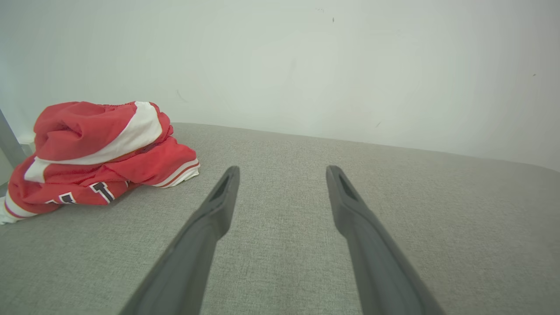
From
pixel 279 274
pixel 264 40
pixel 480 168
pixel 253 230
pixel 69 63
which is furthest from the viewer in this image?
pixel 69 63

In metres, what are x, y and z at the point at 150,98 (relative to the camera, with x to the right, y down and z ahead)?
(-0.399, -0.212, 0.636)

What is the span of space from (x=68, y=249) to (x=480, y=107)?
917mm

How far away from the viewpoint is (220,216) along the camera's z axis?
0.081 m

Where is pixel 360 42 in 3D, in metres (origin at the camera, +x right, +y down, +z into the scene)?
(0.204, -0.321, 0.532)

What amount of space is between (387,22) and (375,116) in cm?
23.9

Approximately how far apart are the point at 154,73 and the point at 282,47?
15.01 inches

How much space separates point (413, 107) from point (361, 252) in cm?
67.1

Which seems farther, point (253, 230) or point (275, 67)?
point (275, 67)

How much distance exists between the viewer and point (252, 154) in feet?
1.223

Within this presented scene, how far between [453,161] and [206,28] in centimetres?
66.2

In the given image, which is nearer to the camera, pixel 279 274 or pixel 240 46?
pixel 279 274

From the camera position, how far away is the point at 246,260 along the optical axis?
209 millimetres

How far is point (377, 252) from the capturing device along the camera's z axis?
6.5cm

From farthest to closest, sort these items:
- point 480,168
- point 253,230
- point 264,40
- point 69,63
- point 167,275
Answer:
1. point 69,63
2. point 264,40
3. point 480,168
4. point 253,230
5. point 167,275

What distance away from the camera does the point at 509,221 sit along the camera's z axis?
27.5cm

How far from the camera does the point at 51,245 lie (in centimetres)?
20.6

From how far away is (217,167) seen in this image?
32.8 cm

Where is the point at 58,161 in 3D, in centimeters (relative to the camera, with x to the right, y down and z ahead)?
(-23.9, -0.7, 21.4)

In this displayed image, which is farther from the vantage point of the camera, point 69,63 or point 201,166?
point 69,63

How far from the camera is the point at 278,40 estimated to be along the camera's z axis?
1.783 ft

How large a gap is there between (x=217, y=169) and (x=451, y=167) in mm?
433

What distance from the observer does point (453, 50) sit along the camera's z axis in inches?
20.62
